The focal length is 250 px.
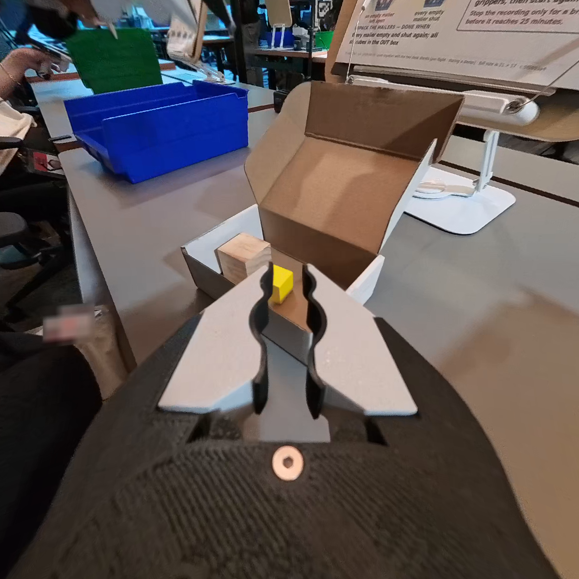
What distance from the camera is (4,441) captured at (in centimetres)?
18.0

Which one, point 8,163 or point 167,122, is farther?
point 8,163

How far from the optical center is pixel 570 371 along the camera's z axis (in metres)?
0.20

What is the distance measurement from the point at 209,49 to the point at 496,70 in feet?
16.02

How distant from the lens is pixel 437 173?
1.461 feet

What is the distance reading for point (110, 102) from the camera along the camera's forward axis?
51.8 centimetres

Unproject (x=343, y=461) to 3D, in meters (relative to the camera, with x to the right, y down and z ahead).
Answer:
(0.011, 0.034, 0.050)

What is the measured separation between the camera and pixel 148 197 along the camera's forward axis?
42.3 centimetres

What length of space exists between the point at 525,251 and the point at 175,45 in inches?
56.65

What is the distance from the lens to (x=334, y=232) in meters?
0.24

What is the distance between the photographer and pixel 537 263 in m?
0.29

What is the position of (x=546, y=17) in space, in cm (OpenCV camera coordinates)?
(21.0, -22.3, 20.6)

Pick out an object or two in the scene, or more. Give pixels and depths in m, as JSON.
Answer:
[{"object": "yellow cube", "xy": [282, 285], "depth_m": 0.244}, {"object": "grey table", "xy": [170, 215], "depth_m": 0.381}, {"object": "open mailer", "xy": [330, 221], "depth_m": 0.251}, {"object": "wood cube", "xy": [243, 258], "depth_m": 0.236}]

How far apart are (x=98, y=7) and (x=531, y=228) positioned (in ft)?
1.63

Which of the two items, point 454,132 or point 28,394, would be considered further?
point 454,132

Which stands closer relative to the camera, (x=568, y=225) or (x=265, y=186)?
(x=265, y=186)

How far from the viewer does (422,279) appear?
27.7 centimetres

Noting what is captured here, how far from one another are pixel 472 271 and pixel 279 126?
0.863 feet
